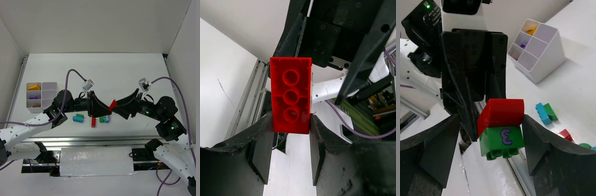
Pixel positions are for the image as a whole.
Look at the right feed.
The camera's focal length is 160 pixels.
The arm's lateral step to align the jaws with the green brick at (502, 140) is one centimetre to the right.
